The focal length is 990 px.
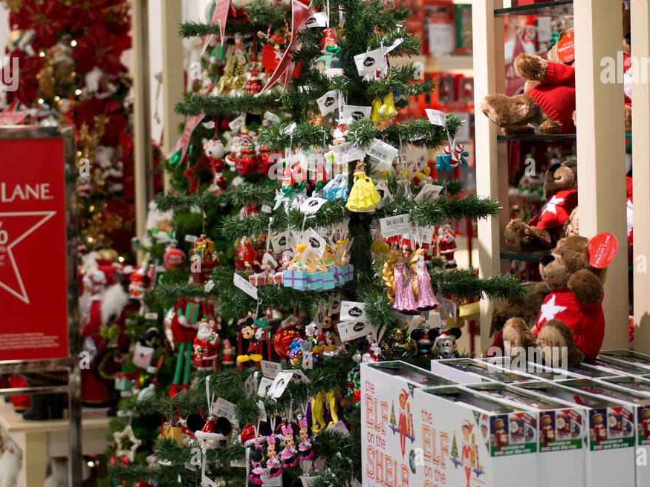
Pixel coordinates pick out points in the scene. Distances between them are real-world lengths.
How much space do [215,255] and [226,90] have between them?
521 mm

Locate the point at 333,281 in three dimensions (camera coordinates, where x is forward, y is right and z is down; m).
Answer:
(2.36, 0.02, 0.09)

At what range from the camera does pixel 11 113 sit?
443 cm

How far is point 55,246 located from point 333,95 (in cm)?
104

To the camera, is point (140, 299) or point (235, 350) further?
point (140, 299)

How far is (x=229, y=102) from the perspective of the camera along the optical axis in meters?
2.70

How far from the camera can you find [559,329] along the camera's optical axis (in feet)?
7.35

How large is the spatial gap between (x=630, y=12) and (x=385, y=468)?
1.35 meters

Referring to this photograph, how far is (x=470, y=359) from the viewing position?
89.6 inches

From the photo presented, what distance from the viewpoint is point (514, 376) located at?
6.86 feet

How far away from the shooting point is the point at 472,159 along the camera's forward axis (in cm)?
604

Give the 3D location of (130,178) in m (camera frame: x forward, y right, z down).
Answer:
(4.75, -0.94, -0.31)

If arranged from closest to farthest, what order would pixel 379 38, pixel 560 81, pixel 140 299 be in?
pixel 379 38, pixel 560 81, pixel 140 299

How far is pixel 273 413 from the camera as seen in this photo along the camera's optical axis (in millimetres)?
2457

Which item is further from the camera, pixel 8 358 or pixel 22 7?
pixel 22 7

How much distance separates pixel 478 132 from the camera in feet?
9.67

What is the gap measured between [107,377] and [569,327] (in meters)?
2.42

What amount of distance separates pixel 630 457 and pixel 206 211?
1.57 metres

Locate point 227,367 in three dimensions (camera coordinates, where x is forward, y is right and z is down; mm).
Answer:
(2947, -288, 368)

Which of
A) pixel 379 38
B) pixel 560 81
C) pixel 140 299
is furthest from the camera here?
pixel 140 299

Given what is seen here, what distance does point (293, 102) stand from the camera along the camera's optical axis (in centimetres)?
256

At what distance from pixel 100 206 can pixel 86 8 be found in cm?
91
